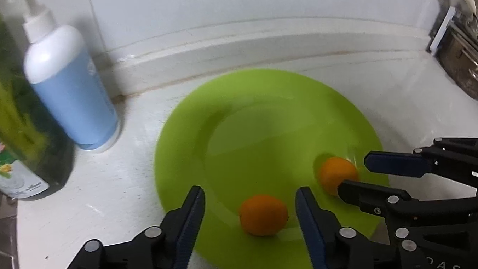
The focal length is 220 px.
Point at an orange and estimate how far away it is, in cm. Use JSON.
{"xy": [263, 216], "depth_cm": 14.5}
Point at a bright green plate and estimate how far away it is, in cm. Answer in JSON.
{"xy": [251, 132], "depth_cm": 21.7}
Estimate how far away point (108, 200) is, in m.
0.17
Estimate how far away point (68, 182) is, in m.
0.17
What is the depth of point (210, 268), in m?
0.14
